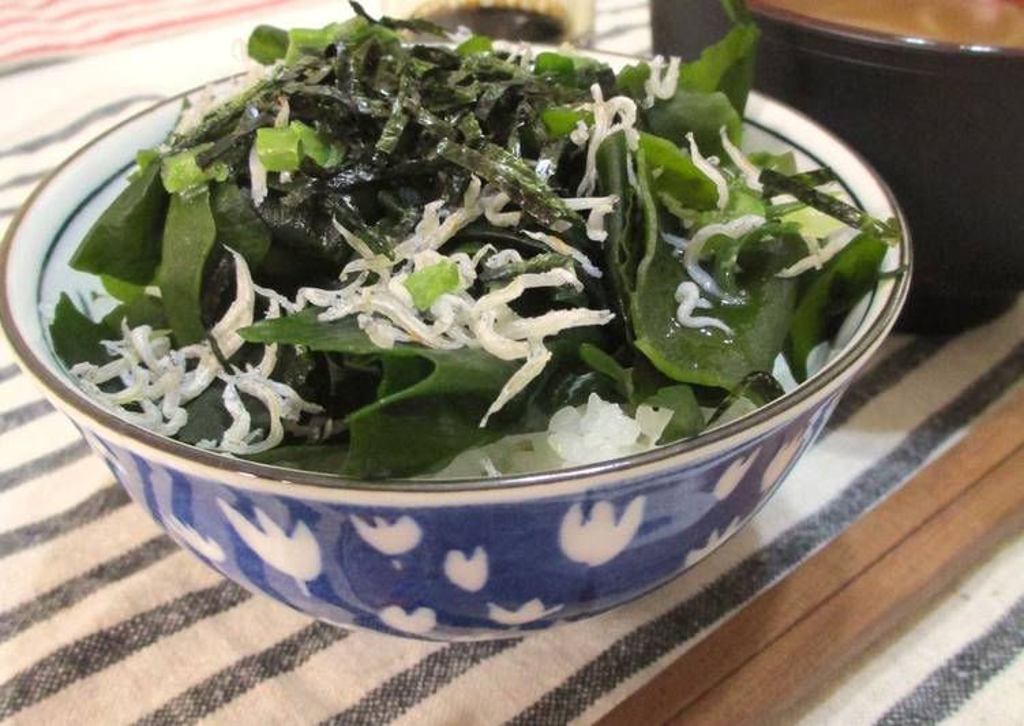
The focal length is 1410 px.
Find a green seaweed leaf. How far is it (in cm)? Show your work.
Position in the image: (186, 264)
Opposite edges: (180, 344), (194, 194)
Size in pixels = sqrt((194 - 180)**2 + (344 - 194)**2) = 151 px
Actual size ~ 2.3 cm
Depth = focal length * actual size / size in pixels = 1410 * 2.3 / 151 = 21.5 cm
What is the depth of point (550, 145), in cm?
21.7
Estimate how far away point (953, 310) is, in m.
0.282
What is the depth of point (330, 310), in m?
0.201
